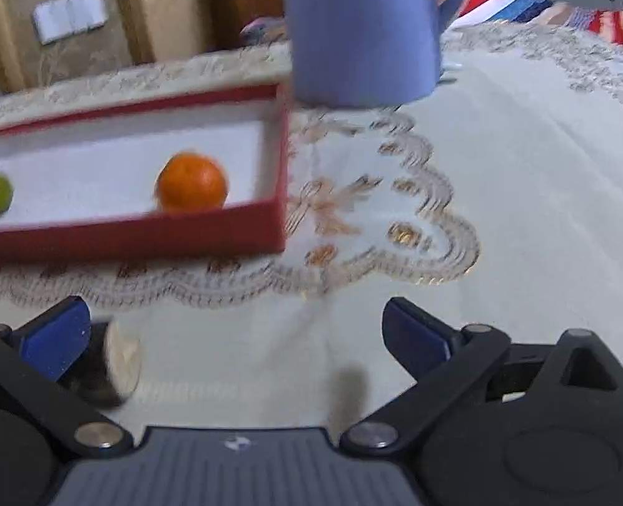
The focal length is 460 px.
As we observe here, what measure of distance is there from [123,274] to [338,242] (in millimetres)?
120

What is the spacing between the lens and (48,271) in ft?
0.818

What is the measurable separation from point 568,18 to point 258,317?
2138 mm

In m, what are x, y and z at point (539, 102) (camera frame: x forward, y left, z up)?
(0.386, -0.219, 0.130)

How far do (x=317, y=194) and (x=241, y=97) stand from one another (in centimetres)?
14.3

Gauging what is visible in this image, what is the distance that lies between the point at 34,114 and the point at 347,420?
0.584 meters

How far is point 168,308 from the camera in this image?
223 millimetres

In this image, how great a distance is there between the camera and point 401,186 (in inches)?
11.46

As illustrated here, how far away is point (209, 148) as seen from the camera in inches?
14.10

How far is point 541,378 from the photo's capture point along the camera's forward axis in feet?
0.240

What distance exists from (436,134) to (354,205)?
117 mm

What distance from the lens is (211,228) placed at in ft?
0.770

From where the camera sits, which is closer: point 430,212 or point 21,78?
point 430,212

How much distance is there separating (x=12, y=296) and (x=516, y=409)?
265mm

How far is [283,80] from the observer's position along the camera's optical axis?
0.508m

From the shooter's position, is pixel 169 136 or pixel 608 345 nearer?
pixel 608 345

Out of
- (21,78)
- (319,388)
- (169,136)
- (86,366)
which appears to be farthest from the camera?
(21,78)

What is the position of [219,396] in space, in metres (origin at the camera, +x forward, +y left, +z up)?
(0.179, 0.035, -0.058)

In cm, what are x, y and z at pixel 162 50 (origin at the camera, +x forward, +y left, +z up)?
(113.7, 39.7, 54.7)

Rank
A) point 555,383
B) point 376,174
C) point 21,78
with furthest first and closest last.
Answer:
point 21,78 > point 376,174 > point 555,383

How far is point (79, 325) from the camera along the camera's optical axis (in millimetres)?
115

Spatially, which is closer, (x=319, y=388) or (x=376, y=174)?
(x=319, y=388)

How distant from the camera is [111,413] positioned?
171mm
